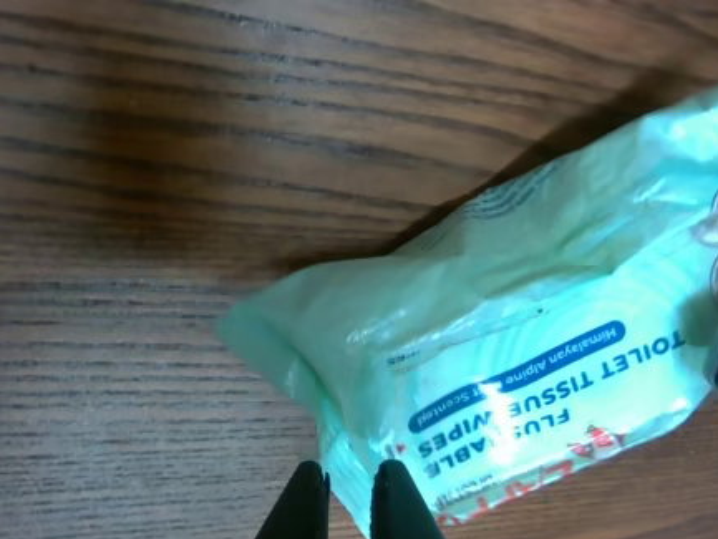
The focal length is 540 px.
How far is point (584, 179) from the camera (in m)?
0.113
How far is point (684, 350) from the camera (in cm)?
11.4
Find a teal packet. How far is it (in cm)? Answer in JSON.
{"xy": [486, 355], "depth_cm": 10.7}
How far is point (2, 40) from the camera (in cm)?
9.6
